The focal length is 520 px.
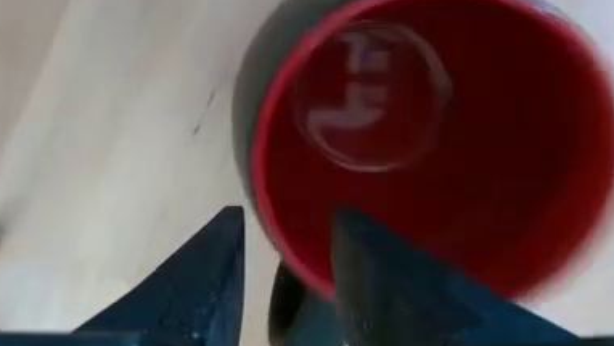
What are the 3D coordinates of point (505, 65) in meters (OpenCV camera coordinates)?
(0.063, -0.035, 0.175)

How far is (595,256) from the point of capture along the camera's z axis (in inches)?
10.84

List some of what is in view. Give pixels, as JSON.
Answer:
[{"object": "handle", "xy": [293, 321]}]

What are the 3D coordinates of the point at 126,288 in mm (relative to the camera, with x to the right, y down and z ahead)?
(-94, 60, 263)

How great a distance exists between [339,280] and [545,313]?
0.719 ft

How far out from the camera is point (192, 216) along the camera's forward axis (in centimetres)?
25.4

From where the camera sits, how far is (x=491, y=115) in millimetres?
189

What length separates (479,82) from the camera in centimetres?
19.1

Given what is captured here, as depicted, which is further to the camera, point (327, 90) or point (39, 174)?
point (39, 174)

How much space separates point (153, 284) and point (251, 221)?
18.8cm

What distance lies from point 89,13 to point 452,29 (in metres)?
0.154

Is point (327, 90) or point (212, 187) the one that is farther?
point (212, 187)

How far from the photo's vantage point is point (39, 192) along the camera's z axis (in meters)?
0.244

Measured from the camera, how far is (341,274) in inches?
3.95

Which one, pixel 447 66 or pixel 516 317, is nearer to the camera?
pixel 516 317

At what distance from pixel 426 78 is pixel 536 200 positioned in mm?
67

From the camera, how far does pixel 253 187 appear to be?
13.3 centimetres

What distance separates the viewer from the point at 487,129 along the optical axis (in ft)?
0.627
